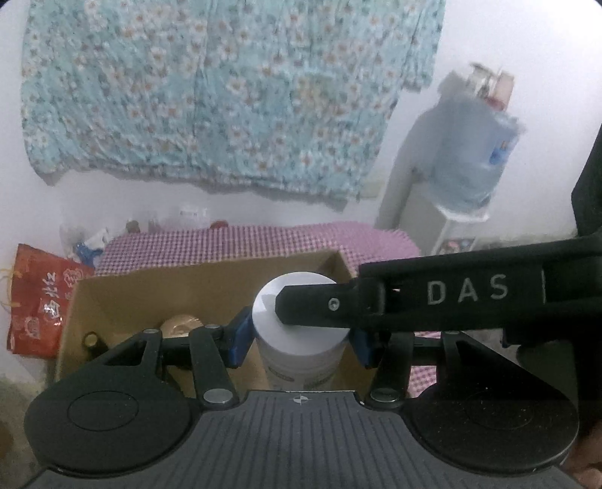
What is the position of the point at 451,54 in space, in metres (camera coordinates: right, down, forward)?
(0.480, -0.624, 0.660)

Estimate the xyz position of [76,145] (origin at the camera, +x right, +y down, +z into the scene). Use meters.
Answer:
(-0.702, -0.319, 0.620)

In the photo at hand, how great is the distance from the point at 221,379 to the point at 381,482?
4.9 cm

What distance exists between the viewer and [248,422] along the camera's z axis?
0.052 meters

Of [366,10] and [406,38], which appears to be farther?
[406,38]

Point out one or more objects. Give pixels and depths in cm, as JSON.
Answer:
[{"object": "cardboard box", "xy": [211, 278], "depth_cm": 27.9}, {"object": "tape roll", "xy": [181, 325], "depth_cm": 27.3}, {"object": "white jar", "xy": [301, 339], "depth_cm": 10.9}, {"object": "flowered cloth", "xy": [211, 94], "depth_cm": 64.8}]

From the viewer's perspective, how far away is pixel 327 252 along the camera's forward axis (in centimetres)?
30.0

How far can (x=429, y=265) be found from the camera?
0.065 m

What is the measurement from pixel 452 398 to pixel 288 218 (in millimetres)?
958

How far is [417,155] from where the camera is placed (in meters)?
0.921

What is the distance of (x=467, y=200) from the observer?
0.809 metres

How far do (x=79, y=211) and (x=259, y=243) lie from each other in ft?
2.640

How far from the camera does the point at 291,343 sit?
10.8 cm

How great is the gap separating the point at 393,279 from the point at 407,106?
90.9 centimetres

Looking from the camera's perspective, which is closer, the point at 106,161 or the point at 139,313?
the point at 139,313

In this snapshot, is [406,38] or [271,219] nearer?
[406,38]

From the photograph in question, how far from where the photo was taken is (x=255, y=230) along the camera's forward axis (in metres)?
0.469

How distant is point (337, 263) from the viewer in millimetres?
300
